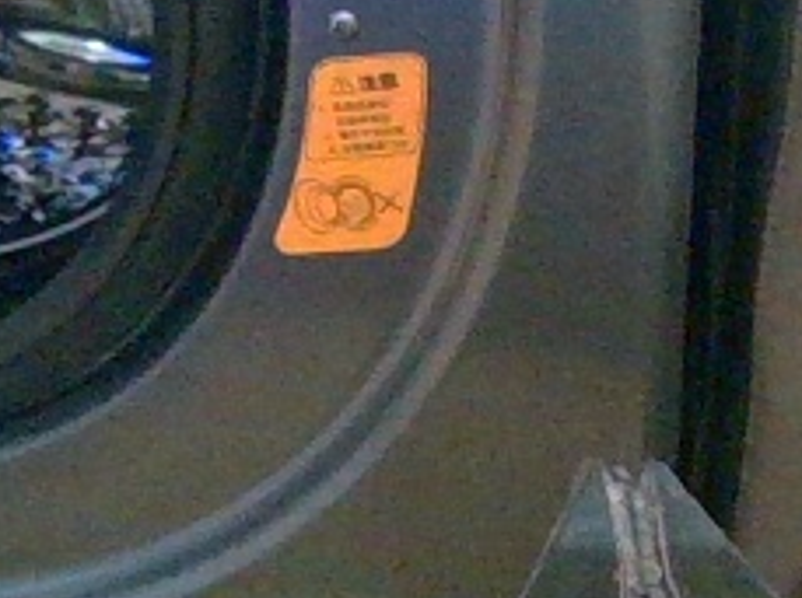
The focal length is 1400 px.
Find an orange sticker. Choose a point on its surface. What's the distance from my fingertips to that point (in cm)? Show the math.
Where the fingertips would meet: pixel (583, 497), depth: about 10.0 cm
Orange sticker: pixel (358, 134), depth: about 36.9 cm
Forward = object depth - fingertip depth = 36.9 - 10.0 = 26.9 cm
Right of the fingertips: about -3.8 cm
Down from the fingertips: about -3.6 cm
Straight-line distance = sqrt(forward^2 + right^2 + down^2) = sqrt(26.9^2 + (-3.8)^2 + (-3.6)^2) = 27.4 cm
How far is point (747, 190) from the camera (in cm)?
39.4
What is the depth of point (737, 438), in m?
0.434
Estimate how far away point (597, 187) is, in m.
0.373
